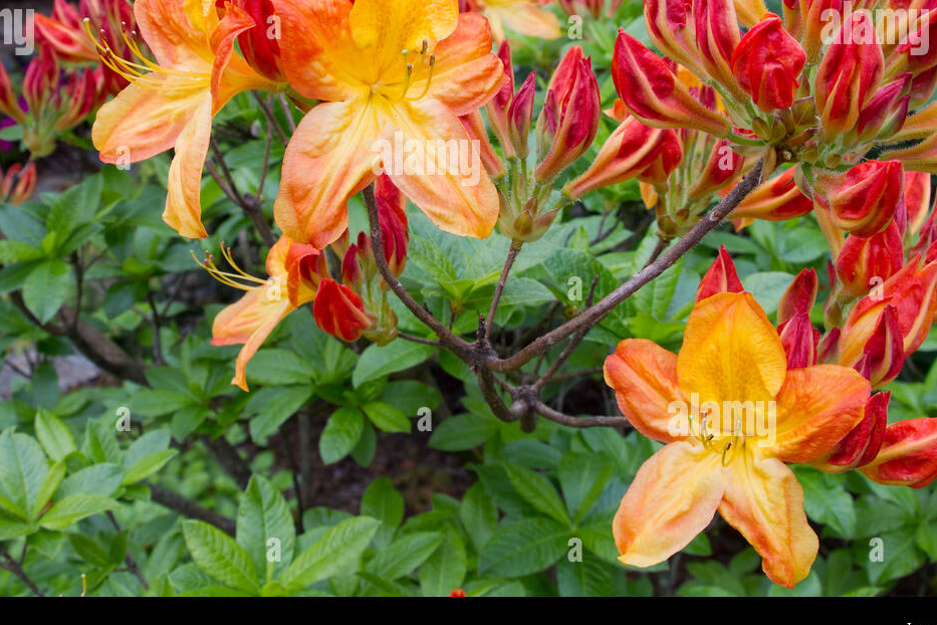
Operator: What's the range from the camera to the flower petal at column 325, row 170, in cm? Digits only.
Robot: 28.6
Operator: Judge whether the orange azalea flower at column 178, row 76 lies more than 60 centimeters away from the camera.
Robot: no
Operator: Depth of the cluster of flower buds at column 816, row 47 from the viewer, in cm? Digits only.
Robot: 29.2
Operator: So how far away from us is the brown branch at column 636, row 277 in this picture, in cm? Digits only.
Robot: 31.6
